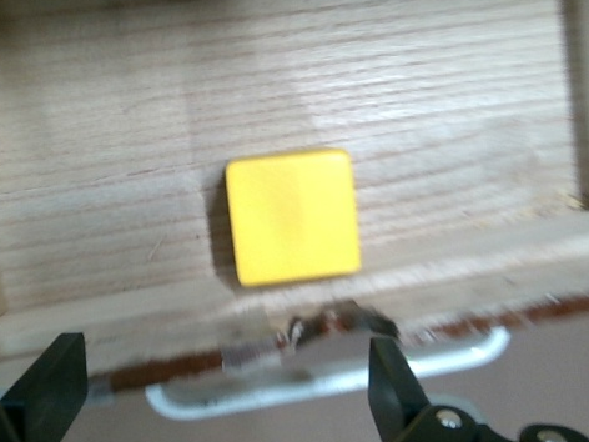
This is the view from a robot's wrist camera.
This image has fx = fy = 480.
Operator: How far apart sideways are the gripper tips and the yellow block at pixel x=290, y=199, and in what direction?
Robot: 2.2 cm to the right
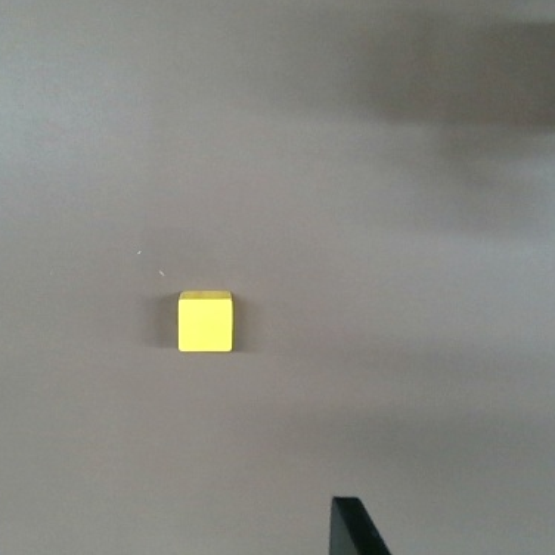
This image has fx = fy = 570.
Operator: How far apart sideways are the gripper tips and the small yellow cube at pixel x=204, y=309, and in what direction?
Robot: 1.3 cm to the right
